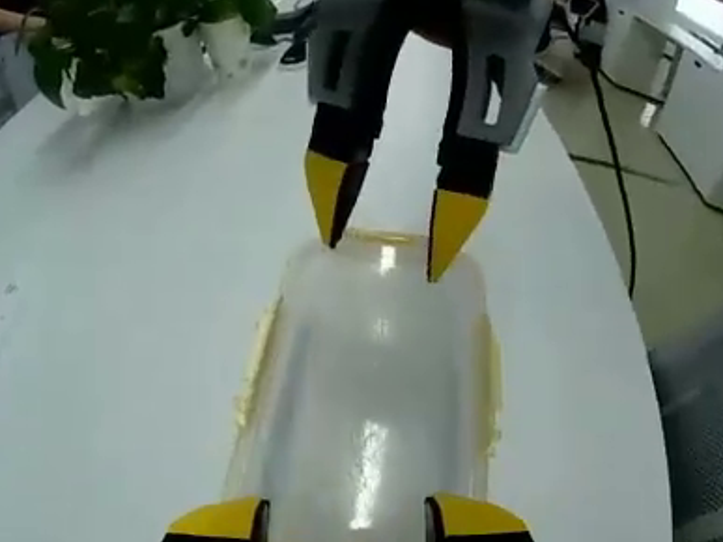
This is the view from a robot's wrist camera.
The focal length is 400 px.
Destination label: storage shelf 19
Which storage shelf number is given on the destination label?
Shelf 19
If I'm looking through this camera, how far away is the surface at (x=337, y=374)? Round it. Answer in a sentence.
The depth at the surface at (x=337, y=374) is 25 centimeters.
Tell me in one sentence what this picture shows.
Two yellow-tipped grippers, one of them mine, are at opposite ends of a clear plastic container on a white table with potted plants behind it.
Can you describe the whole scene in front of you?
A clear plastic container with yellowish edge clips sits on a white table, with my yellow-tipped gripper fingers at the bottom of the view. Another gripper with yellow tips reaches in from the top, over the far end of the container. Leafy green plants in white pots stand at the back left, and a dark cable hangs beside the table on the right.
What's the distance from my viewpoint to the white desk at (x=55, y=350)? Round it. Answer in a sentence.
The white desk at (x=55, y=350) is at a depth of 26 centimeters.
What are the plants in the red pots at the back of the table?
Leafy green plants, but the pots are white.
